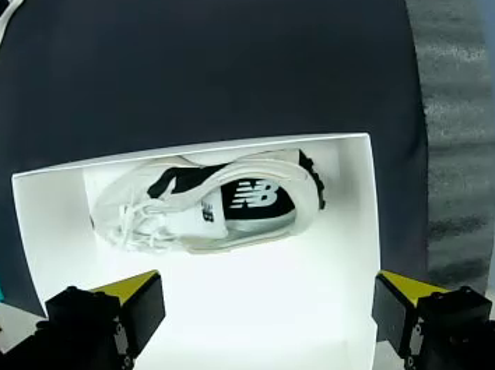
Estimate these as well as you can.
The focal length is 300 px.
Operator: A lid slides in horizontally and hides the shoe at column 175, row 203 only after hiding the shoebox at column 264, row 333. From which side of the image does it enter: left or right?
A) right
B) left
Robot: A)
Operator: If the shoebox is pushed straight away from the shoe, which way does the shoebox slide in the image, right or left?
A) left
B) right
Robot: B)
